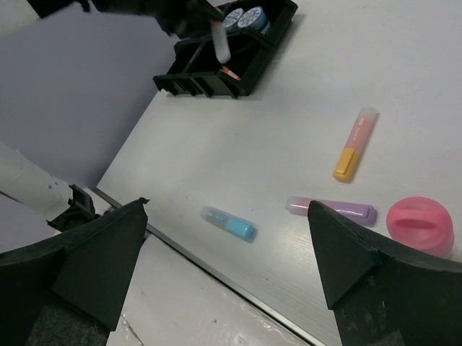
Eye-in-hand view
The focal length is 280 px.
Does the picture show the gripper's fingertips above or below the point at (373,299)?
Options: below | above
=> above
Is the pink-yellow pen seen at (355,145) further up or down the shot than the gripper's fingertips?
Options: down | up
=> up
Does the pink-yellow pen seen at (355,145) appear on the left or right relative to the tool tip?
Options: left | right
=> right
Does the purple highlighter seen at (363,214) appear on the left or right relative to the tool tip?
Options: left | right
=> right
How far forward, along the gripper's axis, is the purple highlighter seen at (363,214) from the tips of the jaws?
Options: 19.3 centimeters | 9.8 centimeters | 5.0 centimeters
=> 9.8 centimeters
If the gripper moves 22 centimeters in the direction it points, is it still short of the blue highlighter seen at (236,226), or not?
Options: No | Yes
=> No
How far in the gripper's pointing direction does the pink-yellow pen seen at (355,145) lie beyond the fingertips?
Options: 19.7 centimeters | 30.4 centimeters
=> 19.7 centimeters
